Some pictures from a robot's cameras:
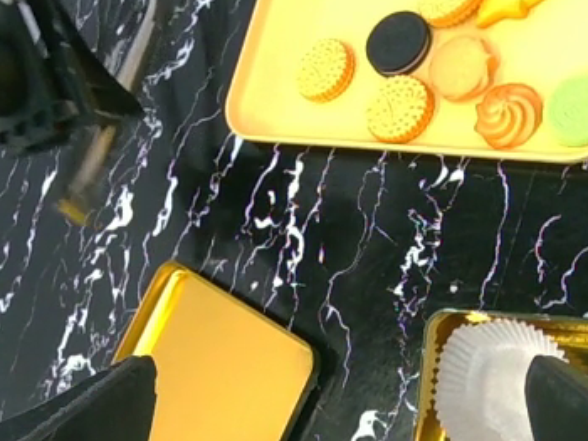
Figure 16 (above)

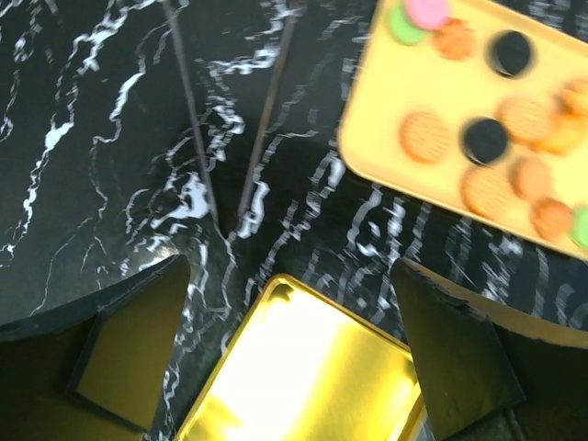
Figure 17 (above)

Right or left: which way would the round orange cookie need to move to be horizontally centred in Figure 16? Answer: left
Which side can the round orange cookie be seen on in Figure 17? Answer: right
